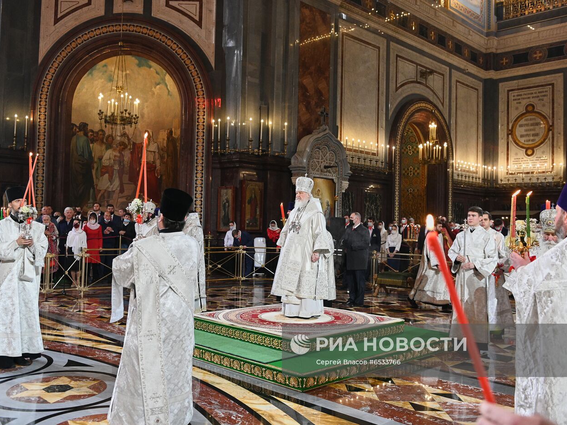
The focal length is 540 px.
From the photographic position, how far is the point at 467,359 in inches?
250

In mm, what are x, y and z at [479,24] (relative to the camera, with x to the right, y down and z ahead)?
(8402, -8069, 23228)

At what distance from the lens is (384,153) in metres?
19.0

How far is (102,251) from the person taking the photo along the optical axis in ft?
39.8

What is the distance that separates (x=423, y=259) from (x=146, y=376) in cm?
659

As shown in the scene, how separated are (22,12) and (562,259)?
14.4 m

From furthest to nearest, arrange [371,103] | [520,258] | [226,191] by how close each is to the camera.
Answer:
[371,103]
[226,191]
[520,258]

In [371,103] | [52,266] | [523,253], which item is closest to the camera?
[523,253]

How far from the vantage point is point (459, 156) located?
884 inches

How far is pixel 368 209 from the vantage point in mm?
17821

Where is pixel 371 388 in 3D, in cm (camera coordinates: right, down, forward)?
(83, 166, 508)

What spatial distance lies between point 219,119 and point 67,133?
397cm

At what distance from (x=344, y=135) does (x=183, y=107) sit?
541cm

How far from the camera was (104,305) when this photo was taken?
358 inches

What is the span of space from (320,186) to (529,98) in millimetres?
12514

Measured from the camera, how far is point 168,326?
374 cm

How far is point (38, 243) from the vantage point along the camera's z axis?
5715 mm

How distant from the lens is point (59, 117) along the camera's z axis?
1384cm

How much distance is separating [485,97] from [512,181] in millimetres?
3940

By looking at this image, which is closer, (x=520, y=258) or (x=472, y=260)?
(x=520, y=258)

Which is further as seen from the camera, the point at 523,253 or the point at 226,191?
the point at 226,191

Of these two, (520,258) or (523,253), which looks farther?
(523,253)

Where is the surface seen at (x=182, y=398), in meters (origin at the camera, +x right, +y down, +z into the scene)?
(-0.70, 1.30, 3.76)
